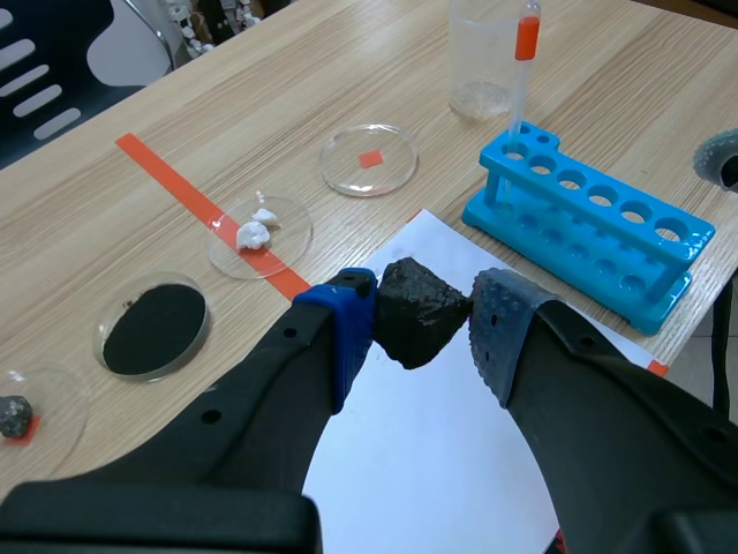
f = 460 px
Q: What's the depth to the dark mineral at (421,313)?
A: About 5.3 in.
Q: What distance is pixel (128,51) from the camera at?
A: About 43.4 in.
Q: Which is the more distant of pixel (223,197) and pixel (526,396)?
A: Pixel (223,197).
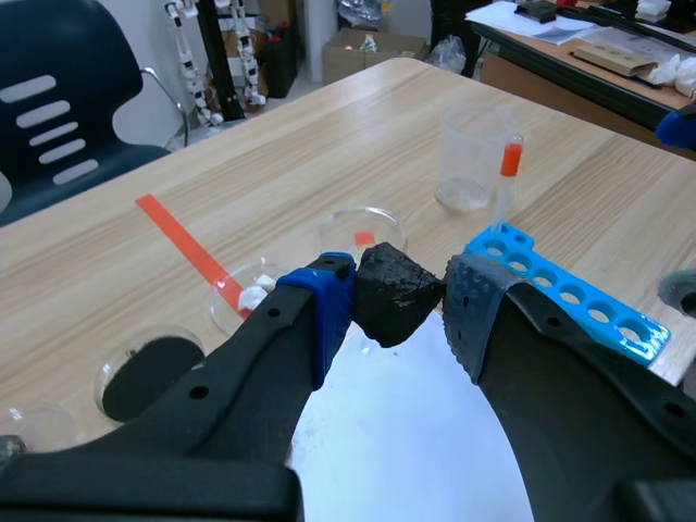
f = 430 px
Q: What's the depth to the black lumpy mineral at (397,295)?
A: About 5.4 in.
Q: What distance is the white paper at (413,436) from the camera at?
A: About 12.5 in.
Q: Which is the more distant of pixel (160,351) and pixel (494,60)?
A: Pixel (494,60).
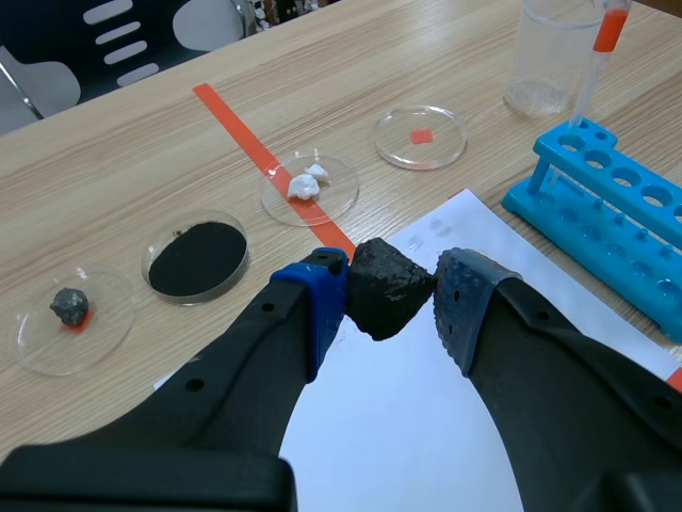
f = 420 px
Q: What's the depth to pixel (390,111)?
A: About 17.8 in.
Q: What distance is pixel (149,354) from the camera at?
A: About 12.1 in.
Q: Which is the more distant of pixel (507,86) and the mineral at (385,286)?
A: Pixel (507,86).
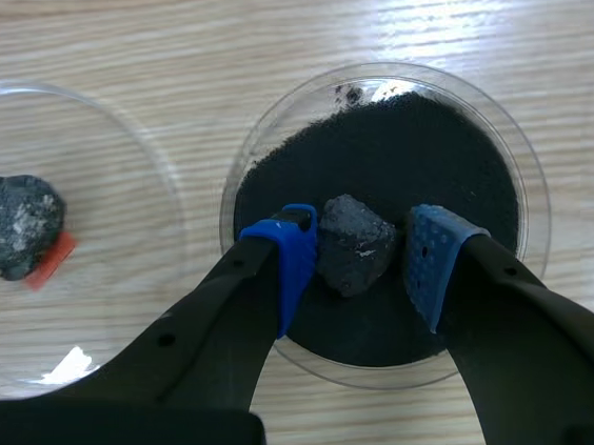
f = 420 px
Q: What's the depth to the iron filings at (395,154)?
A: About 5.0 in.
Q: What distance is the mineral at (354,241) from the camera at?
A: About 5.4 in.
